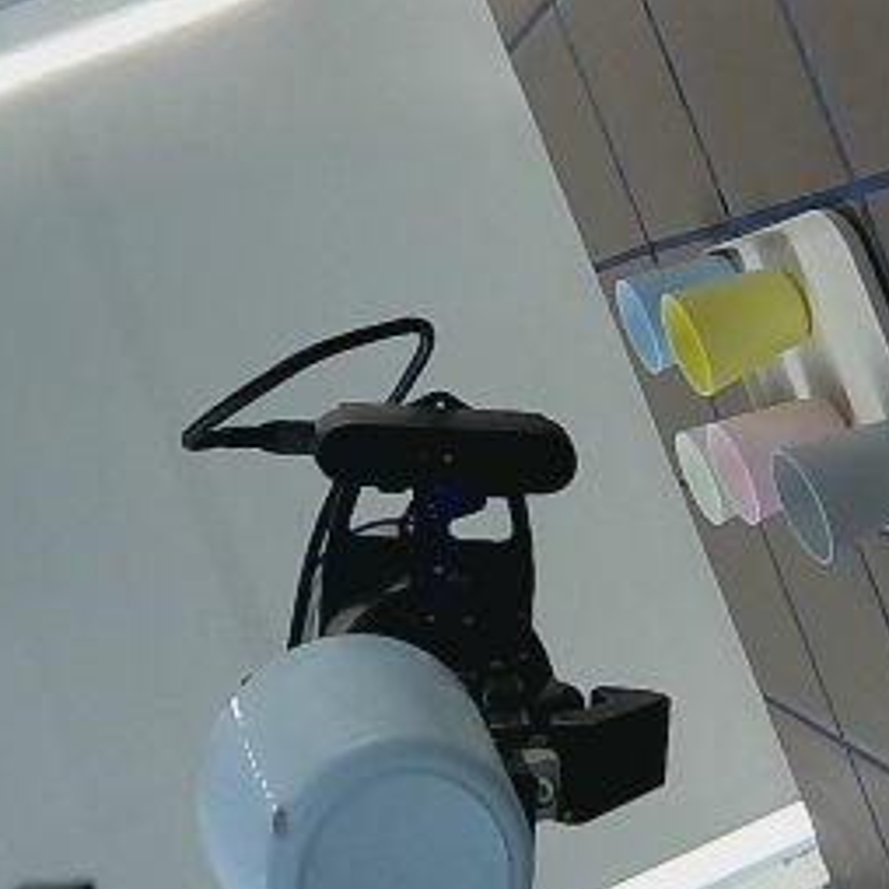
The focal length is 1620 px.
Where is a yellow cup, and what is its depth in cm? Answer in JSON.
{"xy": [729, 327], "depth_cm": 111.7}
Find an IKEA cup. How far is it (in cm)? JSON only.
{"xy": [736, 442], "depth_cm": 112.6}
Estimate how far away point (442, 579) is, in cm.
51.6
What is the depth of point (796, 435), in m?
1.129
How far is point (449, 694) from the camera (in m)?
0.402
